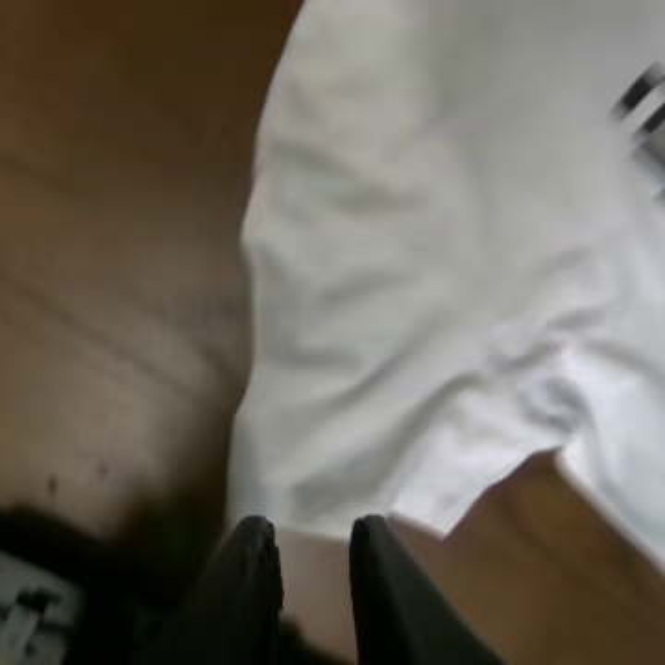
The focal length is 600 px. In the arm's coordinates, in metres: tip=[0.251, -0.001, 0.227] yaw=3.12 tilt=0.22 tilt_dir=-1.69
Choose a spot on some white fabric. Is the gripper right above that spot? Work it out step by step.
White fabric: pixel (505, 320)
Where the gripper would land: (305, 291)
Gap right in the image ≈ 0.110 m
Gap up in the image ≈ -0.016 m
Image right, in the arm's axes = (cos(yaw), sin(yaw)) = (cos(3.12), sin(3.12)) = (-1.000, 0.022)
Image up, in the arm's axes = (-sin(yaw), cos(yaw)) = (-0.022, -1.000)
Move = gap right · image right + gap up · image up = 0.110 · (-1.000, 0.022) + (-0.016) · (-0.022, -1.000) = (-0.110, 0.018) m
Goal = tip + move = (0.251, -0.001) + (-0.110, 0.018) = (0.141, 0.017) m
Length of the move = √((-0.110)² + 0.018²) = 0.111 m
Lined up (within 0.02 m)? 0.111 ≥ 0.02, so no
